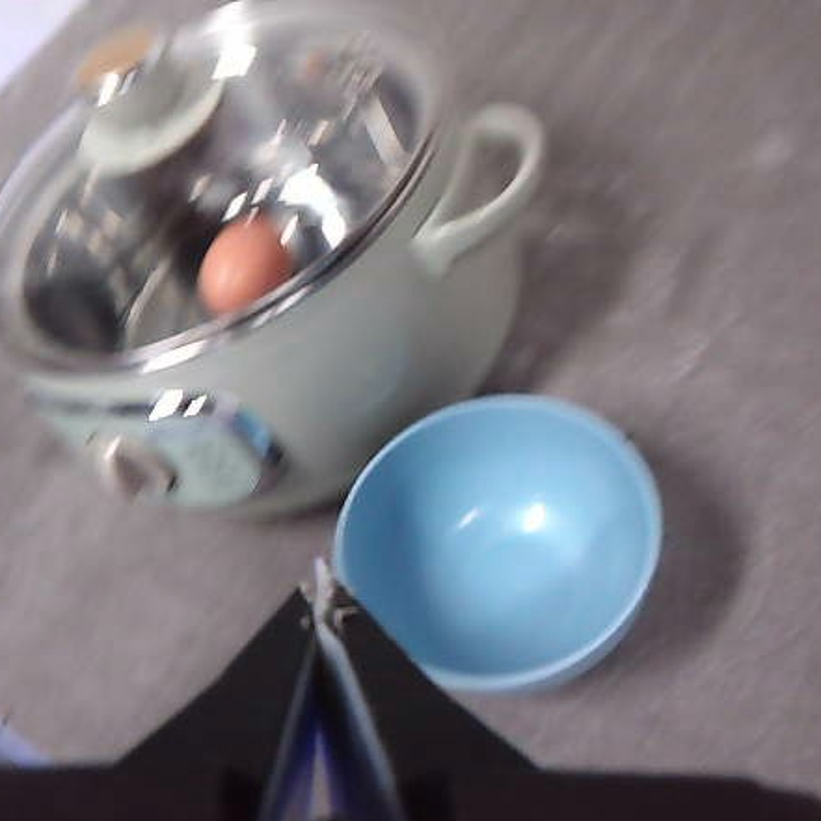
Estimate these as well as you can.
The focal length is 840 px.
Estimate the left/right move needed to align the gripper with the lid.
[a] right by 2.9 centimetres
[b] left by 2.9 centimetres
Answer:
b
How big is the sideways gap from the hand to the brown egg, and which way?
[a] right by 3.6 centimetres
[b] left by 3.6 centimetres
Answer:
b
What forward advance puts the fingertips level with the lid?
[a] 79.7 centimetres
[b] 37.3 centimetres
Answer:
b
